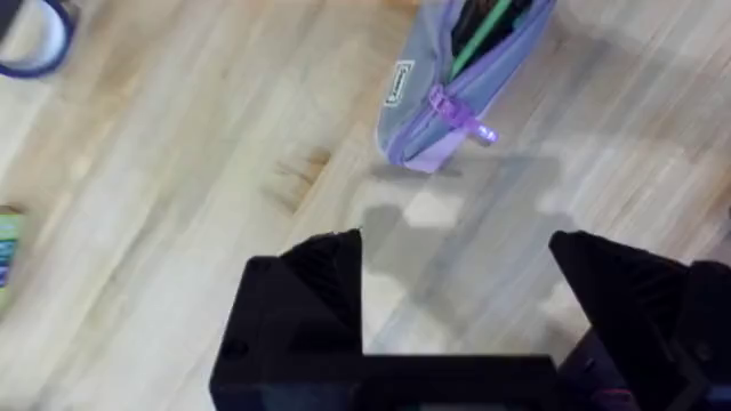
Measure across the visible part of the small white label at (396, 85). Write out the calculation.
True size ≈ 3.9 cm
Edge pixels: (389, 105), (406, 60)
Size in the image = √((406 - 389)² + (105 - 60)²) = 48 px
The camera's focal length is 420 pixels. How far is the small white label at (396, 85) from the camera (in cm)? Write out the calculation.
Depth = focal length · true size / size in the image = 420 · 3.9 / 48 = 34.1 cm
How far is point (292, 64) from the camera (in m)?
0.42
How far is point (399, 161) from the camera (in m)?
0.36
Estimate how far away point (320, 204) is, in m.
0.42
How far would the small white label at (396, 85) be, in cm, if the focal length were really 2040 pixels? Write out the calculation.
Depth = focal length · true size / size in the image = 2040 · 3.9 / 48 = 165.8 cm
